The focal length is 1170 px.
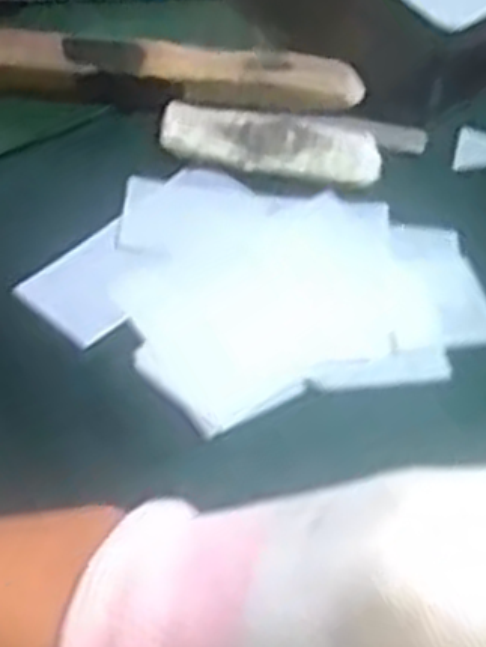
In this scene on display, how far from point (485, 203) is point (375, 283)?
8.3 centimetres

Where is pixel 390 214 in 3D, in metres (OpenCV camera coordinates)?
(0.069, -0.051, 0.552)

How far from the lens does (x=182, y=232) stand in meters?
0.531

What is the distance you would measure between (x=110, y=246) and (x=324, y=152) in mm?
116

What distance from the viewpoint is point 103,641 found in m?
0.271

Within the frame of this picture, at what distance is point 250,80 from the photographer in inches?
22.28

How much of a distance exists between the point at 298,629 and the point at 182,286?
286 mm

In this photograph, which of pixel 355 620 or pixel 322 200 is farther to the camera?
pixel 322 200

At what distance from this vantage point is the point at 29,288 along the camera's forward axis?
0.494m

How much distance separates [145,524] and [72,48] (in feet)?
1.054

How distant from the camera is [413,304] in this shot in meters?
0.528

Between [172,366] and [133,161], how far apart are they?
0.366 feet

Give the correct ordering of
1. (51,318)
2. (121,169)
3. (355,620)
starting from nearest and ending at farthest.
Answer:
(355,620)
(51,318)
(121,169)

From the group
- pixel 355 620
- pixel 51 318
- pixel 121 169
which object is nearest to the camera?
pixel 355 620

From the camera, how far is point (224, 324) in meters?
0.505

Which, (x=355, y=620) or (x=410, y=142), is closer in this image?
(x=355, y=620)

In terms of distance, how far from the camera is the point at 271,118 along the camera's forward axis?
564 millimetres

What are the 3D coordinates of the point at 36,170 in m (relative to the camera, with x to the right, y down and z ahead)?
(-0.096, -0.071, 0.536)

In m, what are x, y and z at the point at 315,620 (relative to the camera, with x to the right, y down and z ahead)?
(0.014, 0.058, 0.239)

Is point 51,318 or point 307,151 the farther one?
point 307,151

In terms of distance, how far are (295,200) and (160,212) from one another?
65mm

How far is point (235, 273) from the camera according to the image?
1.719ft

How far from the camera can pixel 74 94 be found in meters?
0.556
